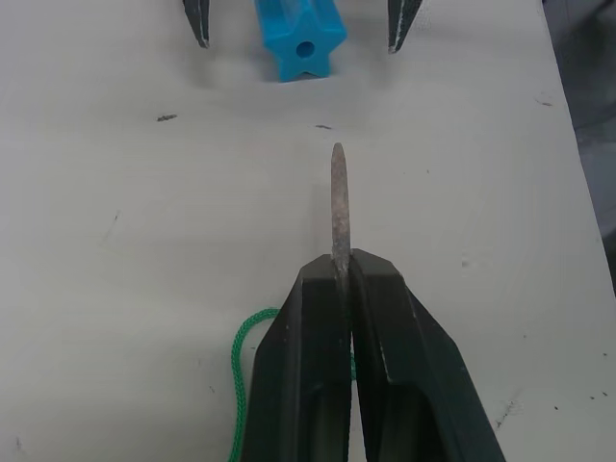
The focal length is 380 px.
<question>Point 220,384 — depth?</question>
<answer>About 11 cm.</answer>
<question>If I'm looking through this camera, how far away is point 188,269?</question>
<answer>About 12 cm.</answer>
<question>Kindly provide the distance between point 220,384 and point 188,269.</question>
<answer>About 4 cm.</answer>
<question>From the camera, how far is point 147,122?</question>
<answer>About 15 cm.</answer>
